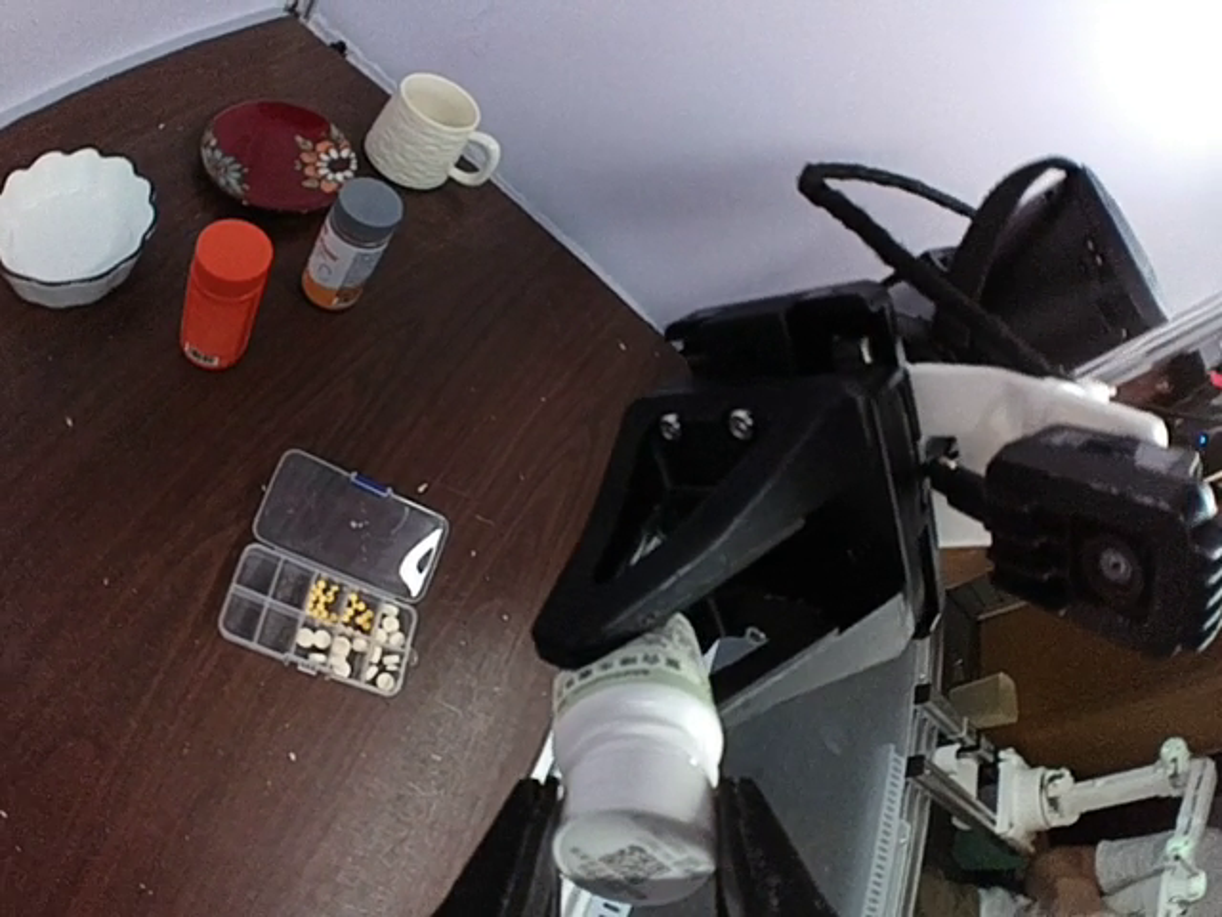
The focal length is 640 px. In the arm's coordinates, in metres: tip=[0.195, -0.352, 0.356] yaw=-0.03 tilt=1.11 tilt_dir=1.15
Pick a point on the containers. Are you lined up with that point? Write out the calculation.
Containers: at (285, 595)
Going straight down, the gripper lands at: (295, 794)
Error right in the image ≈ -0.030 m
Error up in the image ≈ 0.125 m
Image right, in the arm's axes = (cos(yaw), sin(yaw)) = (cos(-0.03), sin(-0.03)) = (1.000, -0.030)
Image up, in the arm's axes = (-sin(yaw), cos(yaw)) = (0.030, 1.000)
Move = error right · image right + error up · image up = -0.030 · (1.000, -0.030) + 0.125 · (0.030, 1.000) = (-0.026, 0.126) m
New position = tip + move = (0.195, -0.352) + (-0.026, 0.126) = (0.169, -0.226) m
Distance to move = √((-0.026)² + 0.126²) = 0.129 m
Lined up (within 0.02 m)? 0.129 ≥ 0.02, so no
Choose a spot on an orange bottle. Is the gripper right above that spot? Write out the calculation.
Orange bottle: at (226, 291)
Going straight down, the gripper lands at: (295, 794)
Error right in the image ≈ -0.132 m
Error up in the image ≈ 0.266 m
Image right, in the arm's axes = (cos(yaw), sin(yaw)) = (cos(-0.03), sin(-0.03)) = (1.000, -0.030)
Image up, in the arm's axes = (-sin(yaw), cos(yaw)) = (0.030, 1.000)
Move = error right · image right + error up · image up = -0.132 · (1.000, -0.030) + 0.266 · (0.030, 1.000) = (-0.124, 0.270) m
New position = tip + move = (0.195, -0.352) + (-0.124, 0.270) = (0.071, -0.082) m
Distance to move = √((-0.124)² + 0.270²) = 0.297 m
Lined up (within 0.02 m)? 0.297 ≥ 0.02, so no
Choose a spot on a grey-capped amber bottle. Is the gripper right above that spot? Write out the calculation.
Grey-capped amber bottle: at (352, 243)
Going straight down, the gripper lands at: (295, 794)
Error right in the image ≈ -0.069 m, ignoring height (the point only appears right of the landing spot because of the viewpoint)
Error up in the image ≈ 0.360 m
Image right, in the arm's axes = (cos(yaw), sin(yaw)) = (cos(-0.03), sin(-0.03)) = (1.000, -0.030)
Image up, in the arm's axes = (-sin(yaw), cos(yaw)) = (0.030, 1.000)
Move = error right · image right + error up · image up = -0.069 · (1.000, -0.030) + 0.360 · (0.030, 1.000) = (-0.058, 0.362) m
New position = tip + move = (0.195, -0.352) + (-0.058, 0.362) = (0.137, 0.010) m
Distance to move = √((-0.058)² + 0.362²) = 0.367 m
Lined up (within 0.02 m)? 0.367 ≥ 0.02, so no
